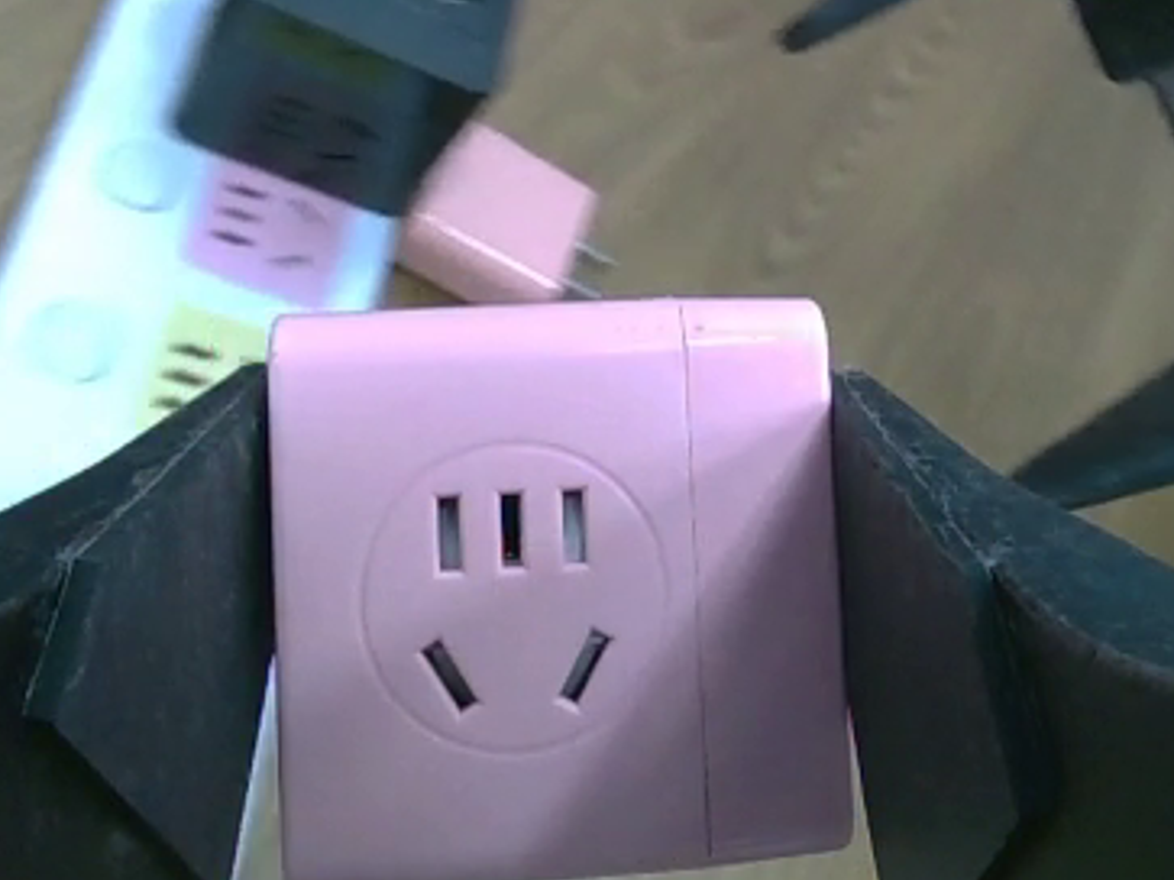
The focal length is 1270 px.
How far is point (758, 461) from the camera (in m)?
0.131
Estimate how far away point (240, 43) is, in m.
0.255
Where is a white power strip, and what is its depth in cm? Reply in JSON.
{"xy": [153, 260], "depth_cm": 27.3}
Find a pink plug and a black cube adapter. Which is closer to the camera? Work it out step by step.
Pink plug: pixel (554, 512), depth ~ 12.9 cm
Black cube adapter: pixel (354, 50), depth ~ 25.3 cm
Comparison: 12.9 < 25.3
Closer: pink plug
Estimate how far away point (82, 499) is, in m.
0.101
